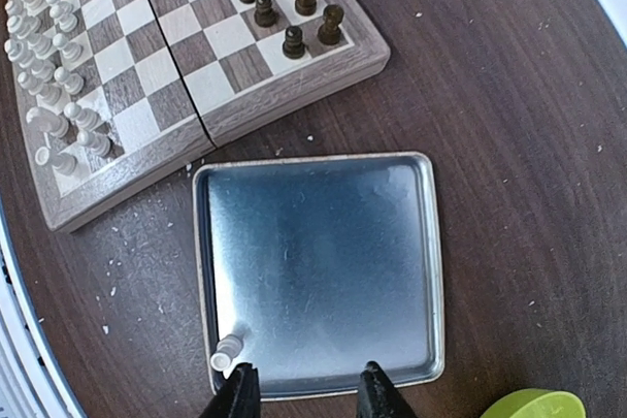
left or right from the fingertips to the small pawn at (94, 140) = left
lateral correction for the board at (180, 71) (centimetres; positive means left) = +9
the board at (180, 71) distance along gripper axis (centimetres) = 18
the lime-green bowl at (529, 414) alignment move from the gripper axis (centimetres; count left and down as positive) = -19, +18
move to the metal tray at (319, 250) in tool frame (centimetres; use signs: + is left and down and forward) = -1, +5, +14
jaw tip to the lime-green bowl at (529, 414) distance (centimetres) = 27
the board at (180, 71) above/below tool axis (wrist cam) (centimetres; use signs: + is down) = -7
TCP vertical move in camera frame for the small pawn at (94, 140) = up
